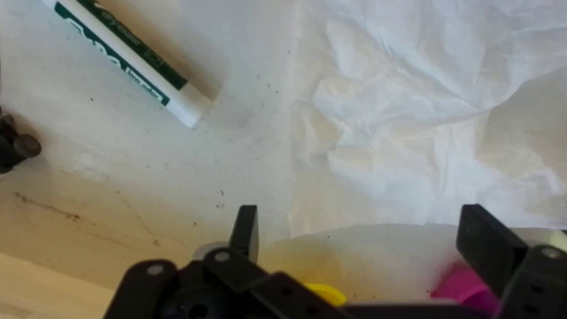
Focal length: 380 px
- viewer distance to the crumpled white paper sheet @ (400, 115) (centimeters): 20.3
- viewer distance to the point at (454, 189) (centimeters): 20.2
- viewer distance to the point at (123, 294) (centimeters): 9.7
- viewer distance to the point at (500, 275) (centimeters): 12.7
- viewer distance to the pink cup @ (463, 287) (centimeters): 22.5
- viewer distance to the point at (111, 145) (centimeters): 21.4
